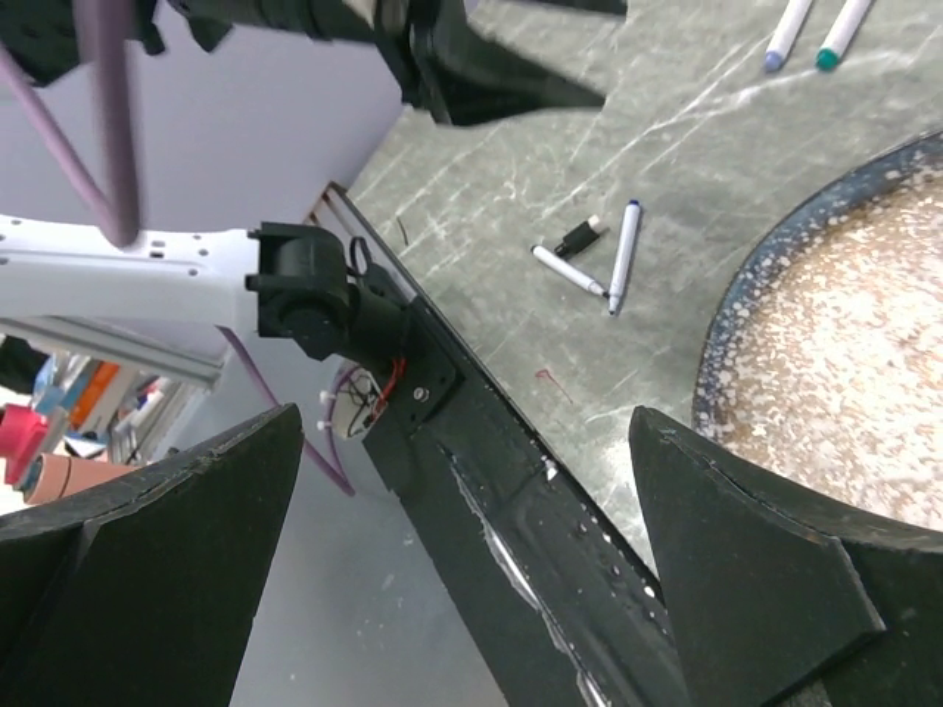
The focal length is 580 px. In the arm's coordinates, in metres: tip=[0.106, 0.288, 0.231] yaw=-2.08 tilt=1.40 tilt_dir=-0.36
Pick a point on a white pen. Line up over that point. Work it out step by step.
White pen: at (634, 212)
Spot straight below the gripper: (754, 530)
Offset right in the image ≈ -0.034 m
Offset up in the image ≈ 0.219 m
Image right, in the arm's axes = (cos(yaw), sin(yaw)) = (cos(-2.08), sin(-2.08)) = (-0.487, -0.873)
Image up, in the arm's axes = (-sin(yaw), cos(yaw)) = (0.873, -0.487)
Move = offset right × image right + offset up × image up = -0.034 × (-0.487, -0.873) + 0.219 × (0.873, -0.487) = (0.208, -0.077) m
New position = tip + move = (0.106, 0.288) + (0.208, -0.077) = (0.314, 0.211) m
Length of the move = √(0.208² + (-0.077)²) = 0.222 m
Lined up to begin with (within 0.02 m)? 0.222 ≥ 0.02, so no
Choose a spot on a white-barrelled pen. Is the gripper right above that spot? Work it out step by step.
White-barrelled pen: at (777, 47)
Spot straight below the gripper: (754, 530)
Offset right in the image ≈ 0.079 m
Offset up in the image ≈ 0.291 m
Image right, in the arm's axes = (cos(yaw), sin(yaw)) = (cos(-2.08), sin(-2.08)) = (-0.487, -0.873)
Image up, in the arm's axes = (-sin(yaw), cos(yaw)) = (0.873, -0.487)
Move = offset right × image right + offset up × image up = 0.079 × (-0.487, -0.873) + 0.291 × (0.873, -0.487) = (0.216, -0.211) m
New position = tip + move = (0.106, 0.288) + (0.216, -0.211) = (0.322, 0.077) m
Length of the move = √(0.216² + (-0.211)²) = 0.302 m
Lined up (within 0.02 m)? 0.302 ≥ 0.02, so no
